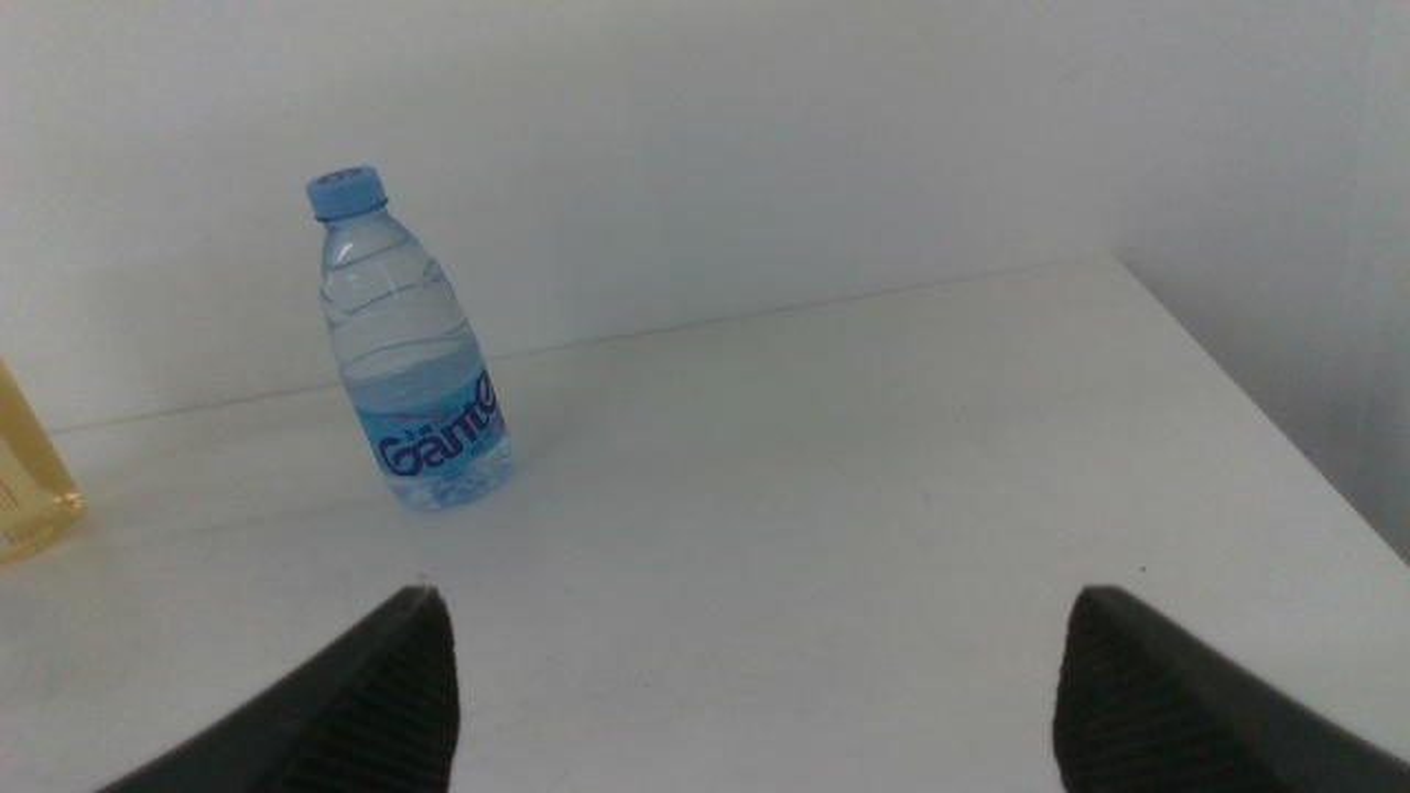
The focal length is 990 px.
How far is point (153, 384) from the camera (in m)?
0.67
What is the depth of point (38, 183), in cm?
60.2
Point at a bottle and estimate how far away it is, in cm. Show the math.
Location: (413, 371)
Opposite edges: (343, 171), (459, 504)
Size in the image = √((459 - 343)² + (504 - 171)²) = 353 px
Physical size ≈ 16.8 cm
Depth = focal length × physical size / size in the image = 990 × 16.8 / 353 = 47.1 cm
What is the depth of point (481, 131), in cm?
58.8
